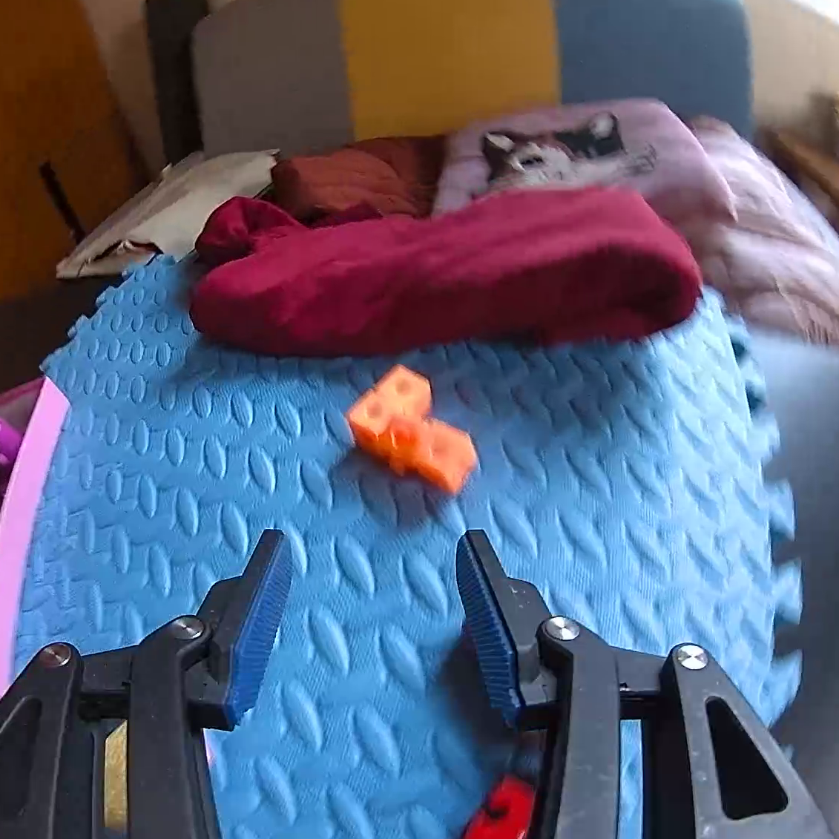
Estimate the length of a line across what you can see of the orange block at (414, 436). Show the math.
True size: about 6.6 cm
Edges: (370, 389), (462, 487)
Size in the image = sqrt((462 - 370)^2 + (487 - 389)^2) = 134 px
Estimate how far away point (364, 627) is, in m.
0.174
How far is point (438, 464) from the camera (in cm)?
19.2
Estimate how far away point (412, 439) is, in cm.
20.2
